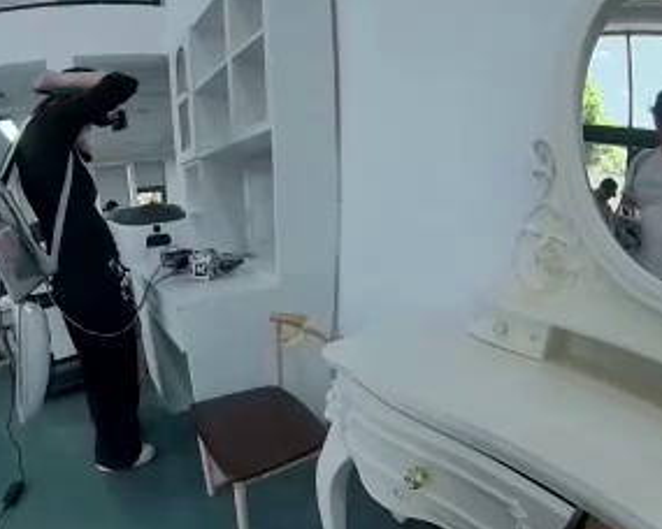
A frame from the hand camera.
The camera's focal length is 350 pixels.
For the point at x=533, y=267 versus the point at x=205, y=279, the deeper object is the point at x=205, y=279.
The estimated depth of the point at x=284, y=488 from the camera is 118.7cm.
In camera coordinates, the point at x=29, y=124 has a depth of 85.7cm.
Measured in 3D, the distance from the point at x=205, y=279 to the point at x=340, y=430 is 85.5cm.
